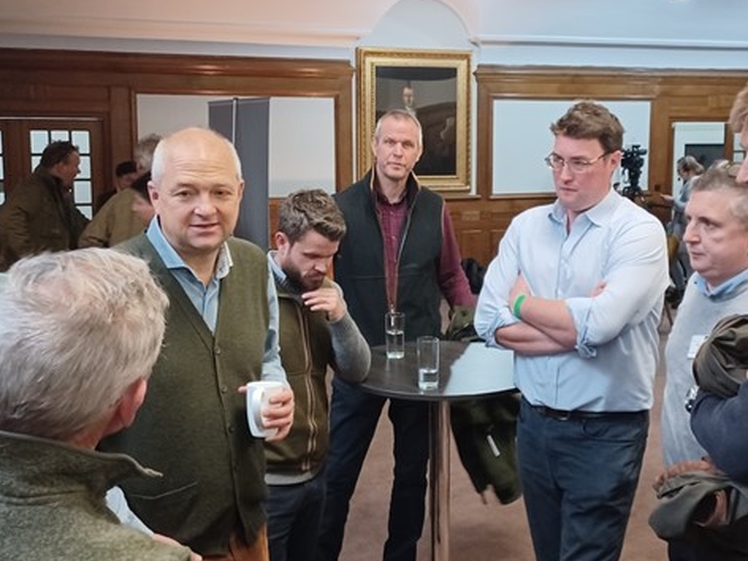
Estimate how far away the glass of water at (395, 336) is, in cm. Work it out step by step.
Opposite edges: (392, 308), (392, 359)
True size ≈ 17.4 cm
Size in the image = 359 − 308 = 51 px
Focal length ≈ 830 px
Distance from the camera = focal length × true size ÷ size in the image = 830 × 17.4 ÷ 51 = 283.2 cm
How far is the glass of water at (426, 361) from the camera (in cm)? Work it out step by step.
Opposite edges: (427, 336), (427, 392)
True size ≈ 16.8 cm
Size in the image = 392 − 336 = 56 px
Distance from the camera = focal length × true size ÷ size in the image = 830 × 16.8 ÷ 56 = 249.0 cm
